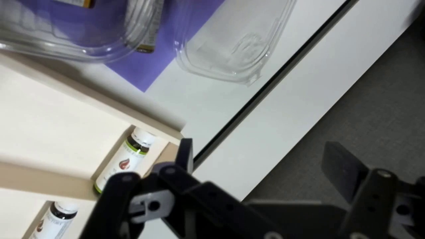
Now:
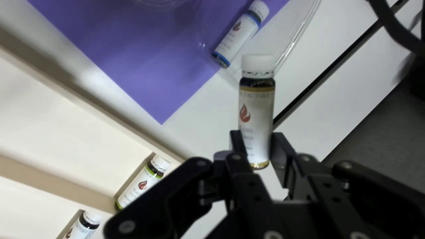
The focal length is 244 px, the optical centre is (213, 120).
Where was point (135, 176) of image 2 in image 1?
[114, 153]
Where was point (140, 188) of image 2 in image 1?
[122, 167]
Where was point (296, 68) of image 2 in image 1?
[303, 10]
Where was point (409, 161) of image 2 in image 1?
[415, 114]
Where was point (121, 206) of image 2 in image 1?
[100, 189]
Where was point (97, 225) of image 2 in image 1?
[73, 214]
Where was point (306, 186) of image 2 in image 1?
on the gripper
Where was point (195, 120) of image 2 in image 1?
[183, 81]
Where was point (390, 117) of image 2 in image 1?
[396, 66]
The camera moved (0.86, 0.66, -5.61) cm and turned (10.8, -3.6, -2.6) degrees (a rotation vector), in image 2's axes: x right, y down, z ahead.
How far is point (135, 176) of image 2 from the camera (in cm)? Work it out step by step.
Same point in image 1: (114, 153)
Lens distortion: small
Without the rotation = (114, 153) rotated by (-10.8, 3.6, 2.6) degrees = (125, 196)
Shift in y = 196 - 176 = 20 px
Pixels from centre = 196 - 120 = 76 px
Depth = (focal length * move down - pixels from centre * move ahead) / shift = (244 * 0.66 - 76 * (-5.61)) / 20 = (161.04 - (-426.36)) / 20 = 587.4 / 20 = 29.4 cm
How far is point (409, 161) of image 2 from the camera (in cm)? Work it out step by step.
Same point in image 1: (415, 114)
Lens distortion: small
Without the rotation = (415, 114) rotated by (-10.8, 3.6, 2.6) degrees = (445, 172)
Shift in x = 445 - 409 = 36 px
Pixels from centre = 445 - 213 = 232 px
Depth = (focal length * move right - pixels from centre * move ahead) / shift = (244 * 0.86 - 232 * (-5.61)) / 36 = (209.84 - (-1301.52)) / 36 = 1511.36 / 36 = 42.0 cm
